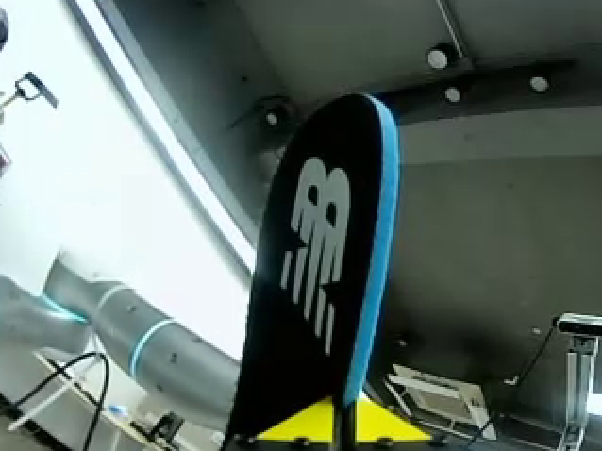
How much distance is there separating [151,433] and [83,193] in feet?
6.267

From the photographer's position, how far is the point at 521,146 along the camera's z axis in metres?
1.800

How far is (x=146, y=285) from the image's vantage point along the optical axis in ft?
9.934

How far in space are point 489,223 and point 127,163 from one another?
9.024 feet

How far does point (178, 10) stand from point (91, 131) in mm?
1183

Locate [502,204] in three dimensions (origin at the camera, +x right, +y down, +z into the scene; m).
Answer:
(1.291, -0.153, 2.329)

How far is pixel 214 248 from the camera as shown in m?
3.473

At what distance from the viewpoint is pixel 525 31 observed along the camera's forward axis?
1614 mm

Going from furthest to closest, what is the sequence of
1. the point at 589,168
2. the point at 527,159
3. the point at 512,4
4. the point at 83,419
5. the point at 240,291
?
the point at 240,291 → the point at 83,419 → the point at 527,159 → the point at 589,168 → the point at 512,4

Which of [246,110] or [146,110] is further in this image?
[246,110]

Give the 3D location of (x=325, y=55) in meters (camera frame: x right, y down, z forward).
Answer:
(0.149, -1.185, 2.594)

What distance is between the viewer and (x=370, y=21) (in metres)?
2.190

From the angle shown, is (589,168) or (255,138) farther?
(255,138)

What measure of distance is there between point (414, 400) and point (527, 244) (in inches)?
86.03

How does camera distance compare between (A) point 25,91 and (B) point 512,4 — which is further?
(A) point 25,91

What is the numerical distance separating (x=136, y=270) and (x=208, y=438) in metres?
1.690

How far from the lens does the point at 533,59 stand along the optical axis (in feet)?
5.521

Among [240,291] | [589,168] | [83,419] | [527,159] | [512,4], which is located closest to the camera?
[512,4]

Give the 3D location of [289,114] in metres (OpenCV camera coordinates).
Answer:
(-0.102, -0.910, 3.169)

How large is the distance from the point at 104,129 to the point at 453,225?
2758mm

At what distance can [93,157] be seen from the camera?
2756 millimetres

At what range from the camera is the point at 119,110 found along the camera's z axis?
114.12 inches

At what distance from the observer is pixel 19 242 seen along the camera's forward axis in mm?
2363
